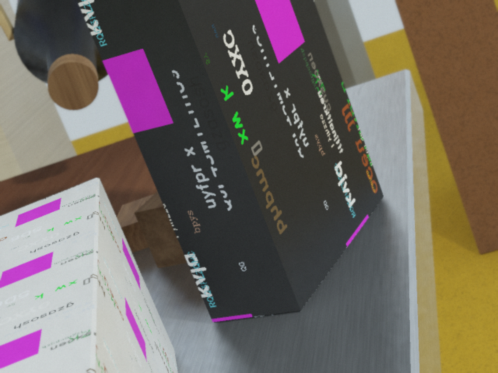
The camera sees point (380,149) at a depth of 20.5 inches.
From the viewpoint of this photo, the bottle near (59,49) is 26.6 inches away.
Point (172,55) has a depth from the camera of 14.1 inches.
The camera sees point (120,85) at a depth of 14.6 inches.
